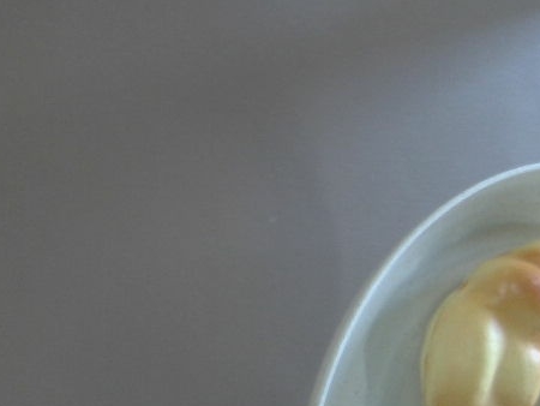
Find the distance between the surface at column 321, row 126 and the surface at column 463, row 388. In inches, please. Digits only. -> 6.8
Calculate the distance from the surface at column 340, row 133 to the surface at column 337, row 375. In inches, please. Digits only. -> 6.6
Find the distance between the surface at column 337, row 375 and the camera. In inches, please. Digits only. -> 6.5
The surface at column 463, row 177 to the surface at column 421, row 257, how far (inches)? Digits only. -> 6.8
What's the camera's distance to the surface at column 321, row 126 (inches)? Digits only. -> 11.9
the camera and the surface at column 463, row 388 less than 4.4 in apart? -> Nope
